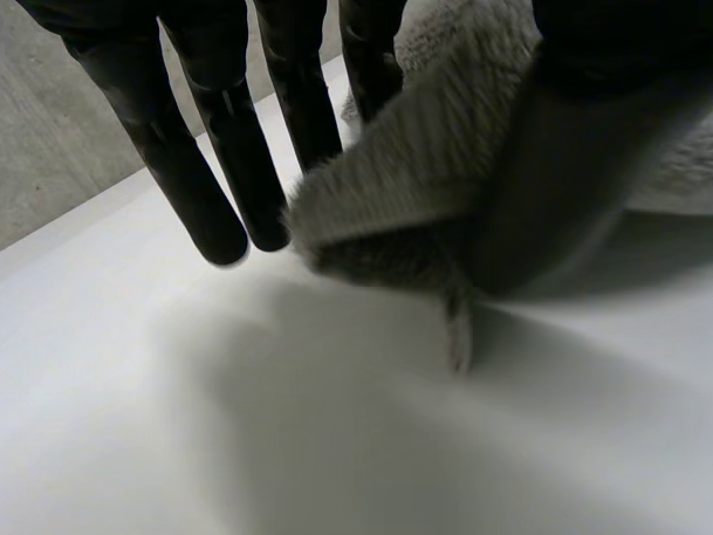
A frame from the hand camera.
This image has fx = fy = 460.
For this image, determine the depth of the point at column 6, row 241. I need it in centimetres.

50.5 cm

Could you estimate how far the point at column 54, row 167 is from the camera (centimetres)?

52.5 cm

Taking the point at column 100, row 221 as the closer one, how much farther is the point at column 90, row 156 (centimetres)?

7.6 cm

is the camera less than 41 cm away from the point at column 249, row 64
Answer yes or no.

no

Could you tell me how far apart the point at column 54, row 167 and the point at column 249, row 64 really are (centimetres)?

29.0 cm

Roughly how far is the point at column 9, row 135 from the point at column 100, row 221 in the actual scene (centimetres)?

14.7 cm

